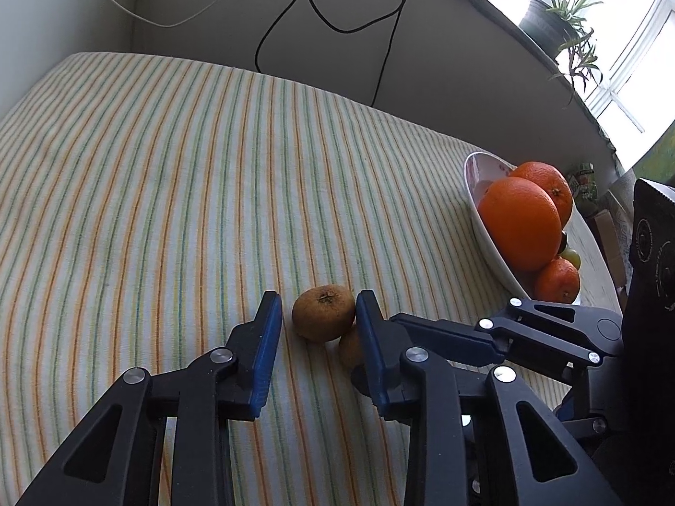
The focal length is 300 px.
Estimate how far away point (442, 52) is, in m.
0.412
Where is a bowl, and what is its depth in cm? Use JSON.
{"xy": [483, 168], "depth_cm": 24.3}
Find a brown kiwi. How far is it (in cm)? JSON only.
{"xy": [323, 311], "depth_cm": 11.4}
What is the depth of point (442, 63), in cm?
43.0
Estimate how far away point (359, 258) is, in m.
0.159
